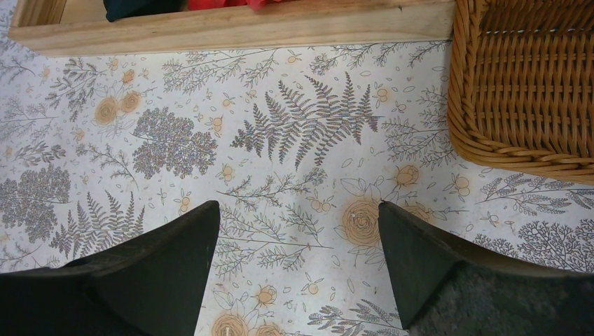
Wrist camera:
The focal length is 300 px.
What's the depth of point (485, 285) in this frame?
It's about 64mm away.
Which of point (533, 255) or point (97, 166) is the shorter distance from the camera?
Point (533, 255) sits closer.
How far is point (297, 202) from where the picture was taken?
Approximately 297mm.
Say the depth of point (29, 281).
The camera is 45mm from point (29, 281).
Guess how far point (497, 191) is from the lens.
Close to 246mm.
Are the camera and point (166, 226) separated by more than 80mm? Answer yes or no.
yes
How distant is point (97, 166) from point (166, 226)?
About 358mm, straight-line.
